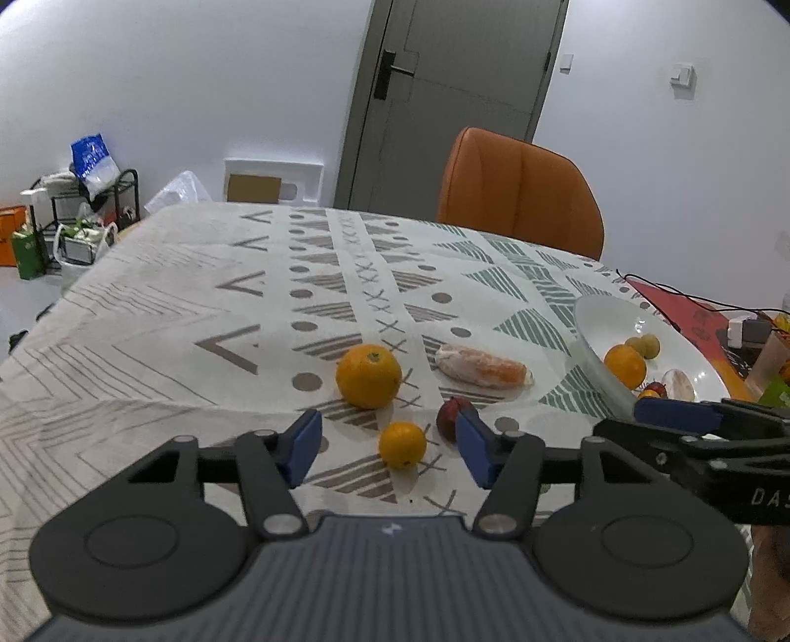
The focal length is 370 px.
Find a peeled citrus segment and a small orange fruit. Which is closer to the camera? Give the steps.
Peeled citrus segment: at (482, 367), depth: about 24.6 cm
Small orange fruit: at (401, 443), depth: about 18.1 cm
Compare the depths: 18.1 < 24.6
Closer: small orange fruit
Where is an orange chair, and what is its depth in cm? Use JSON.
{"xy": [519, 190], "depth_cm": 78.9}
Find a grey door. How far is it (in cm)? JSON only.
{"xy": [445, 99], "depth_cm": 142.7}
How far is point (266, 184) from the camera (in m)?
1.496
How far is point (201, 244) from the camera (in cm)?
34.1
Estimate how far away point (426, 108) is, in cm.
144.3
